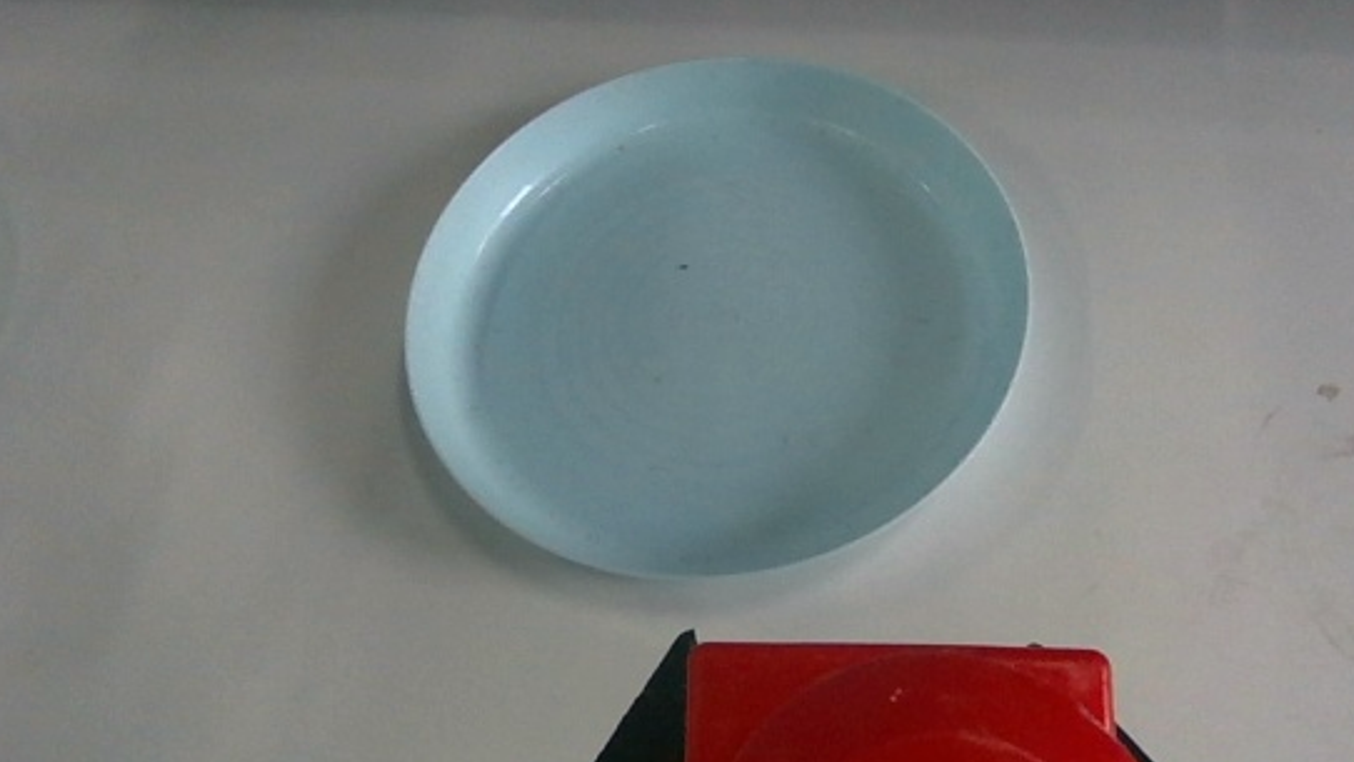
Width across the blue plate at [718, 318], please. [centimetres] Roughly 18.0cm
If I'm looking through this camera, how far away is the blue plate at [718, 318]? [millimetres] Roughly 307mm
